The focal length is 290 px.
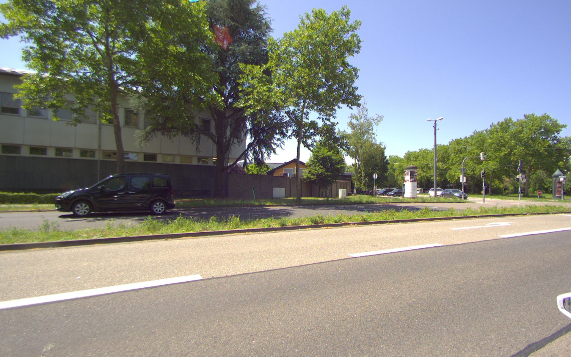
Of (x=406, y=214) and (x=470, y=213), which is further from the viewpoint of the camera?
(x=470, y=213)

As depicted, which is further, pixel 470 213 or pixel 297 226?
pixel 470 213

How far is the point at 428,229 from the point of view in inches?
367

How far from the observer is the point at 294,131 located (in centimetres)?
2150

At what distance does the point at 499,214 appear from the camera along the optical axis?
586 inches

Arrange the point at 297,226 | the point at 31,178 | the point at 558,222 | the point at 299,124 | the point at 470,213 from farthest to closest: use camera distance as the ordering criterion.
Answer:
the point at 31,178
the point at 299,124
the point at 470,213
the point at 558,222
the point at 297,226

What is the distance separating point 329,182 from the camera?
34.7 m

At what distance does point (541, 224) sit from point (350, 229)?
7.96m

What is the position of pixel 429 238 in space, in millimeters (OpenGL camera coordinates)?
(3848, -1506, -7955)

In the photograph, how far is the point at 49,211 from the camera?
1233 cm

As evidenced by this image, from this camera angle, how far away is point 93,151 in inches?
919

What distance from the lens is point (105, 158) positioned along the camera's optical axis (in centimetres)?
2373

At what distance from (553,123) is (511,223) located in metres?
62.9

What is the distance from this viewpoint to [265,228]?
9052mm

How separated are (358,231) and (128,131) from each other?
2222cm

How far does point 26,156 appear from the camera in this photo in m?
21.3

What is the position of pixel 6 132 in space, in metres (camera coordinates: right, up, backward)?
(-19.61, 3.23, -20.39)

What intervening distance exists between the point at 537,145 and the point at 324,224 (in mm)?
64667

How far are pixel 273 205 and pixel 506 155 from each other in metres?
61.4

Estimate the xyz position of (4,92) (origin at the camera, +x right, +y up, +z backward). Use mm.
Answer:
(-19770, 5873, -20414)

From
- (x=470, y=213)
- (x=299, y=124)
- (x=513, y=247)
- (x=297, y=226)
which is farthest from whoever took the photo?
(x=299, y=124)

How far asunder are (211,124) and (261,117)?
10.2m

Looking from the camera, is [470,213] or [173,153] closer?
[470,213]
